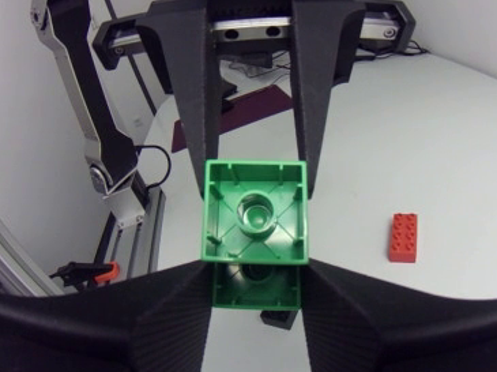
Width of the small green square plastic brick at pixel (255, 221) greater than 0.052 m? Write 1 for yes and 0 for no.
0
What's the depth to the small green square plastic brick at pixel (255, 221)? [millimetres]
98 mm.
